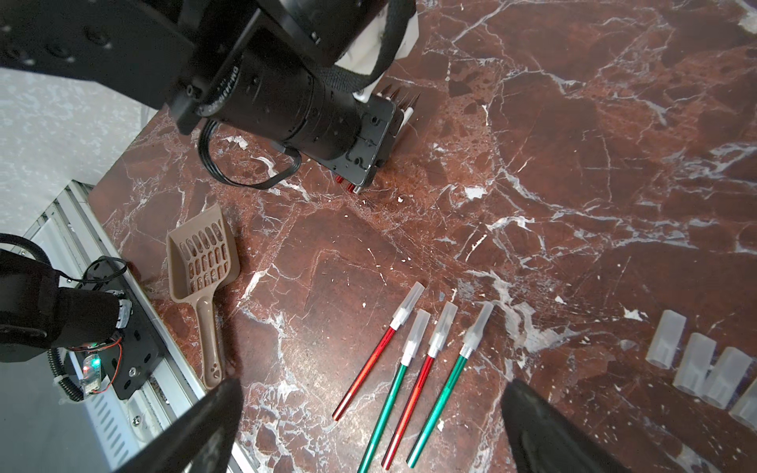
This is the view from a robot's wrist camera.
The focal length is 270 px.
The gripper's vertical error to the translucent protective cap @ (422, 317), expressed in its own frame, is 0.084 m down.
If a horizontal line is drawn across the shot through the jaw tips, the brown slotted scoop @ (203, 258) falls above it.
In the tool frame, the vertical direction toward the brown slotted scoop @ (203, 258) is down.
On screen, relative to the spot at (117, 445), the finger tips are higher.
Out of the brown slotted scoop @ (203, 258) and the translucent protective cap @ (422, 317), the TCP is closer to the translucent protective cap.
